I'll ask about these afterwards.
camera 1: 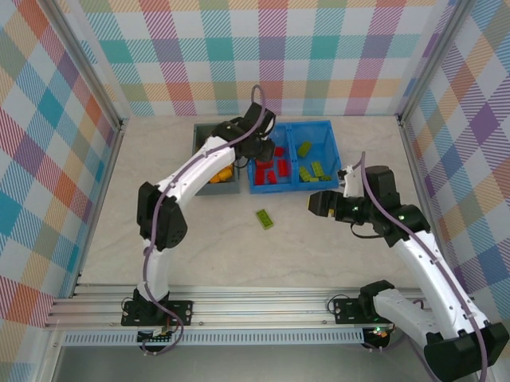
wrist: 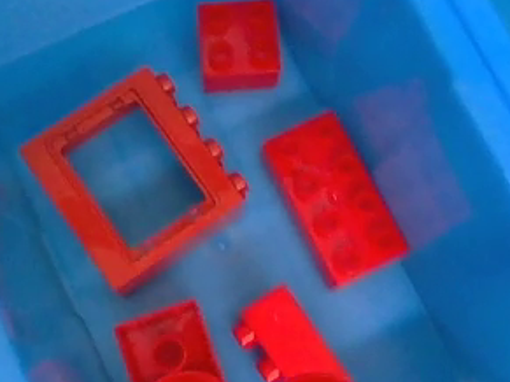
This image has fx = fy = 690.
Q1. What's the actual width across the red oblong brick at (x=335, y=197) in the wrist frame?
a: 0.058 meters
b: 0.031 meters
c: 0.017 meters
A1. b: 0.031 meters

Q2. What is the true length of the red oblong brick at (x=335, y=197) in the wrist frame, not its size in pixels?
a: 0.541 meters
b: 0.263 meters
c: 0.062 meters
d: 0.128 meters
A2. c: 0.062 meters

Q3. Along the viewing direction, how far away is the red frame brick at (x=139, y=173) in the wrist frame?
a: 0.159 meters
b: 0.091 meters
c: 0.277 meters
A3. c: 0.277 meters

